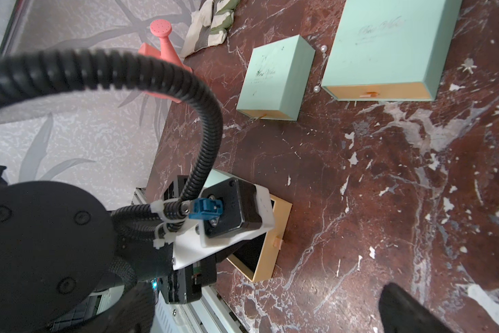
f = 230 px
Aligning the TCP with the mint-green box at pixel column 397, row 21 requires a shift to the right.
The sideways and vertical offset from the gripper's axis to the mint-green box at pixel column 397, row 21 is 0.109 m to the right and 0.099 m up.
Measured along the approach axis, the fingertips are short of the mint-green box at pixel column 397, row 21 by 0.157 m.
